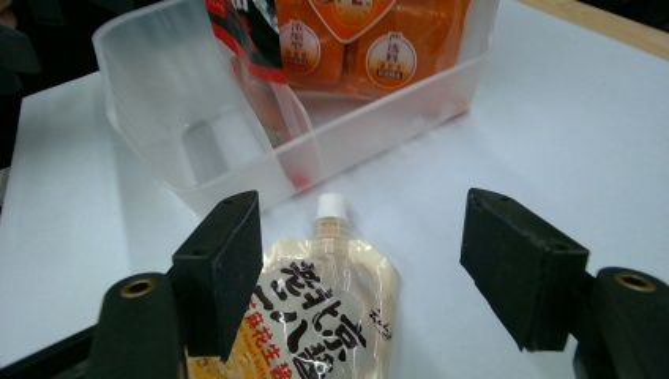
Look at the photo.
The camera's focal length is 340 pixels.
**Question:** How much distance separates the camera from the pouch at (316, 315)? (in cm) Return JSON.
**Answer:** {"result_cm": 17.0}

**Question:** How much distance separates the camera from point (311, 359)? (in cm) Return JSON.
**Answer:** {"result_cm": 15.5}

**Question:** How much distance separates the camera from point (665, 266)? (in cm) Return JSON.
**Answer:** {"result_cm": 17.2}

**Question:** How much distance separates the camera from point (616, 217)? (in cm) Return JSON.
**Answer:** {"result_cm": 19.2}

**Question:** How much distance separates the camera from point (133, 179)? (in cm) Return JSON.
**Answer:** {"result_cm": 26.4}

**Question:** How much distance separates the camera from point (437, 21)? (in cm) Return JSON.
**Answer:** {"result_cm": 22.2}

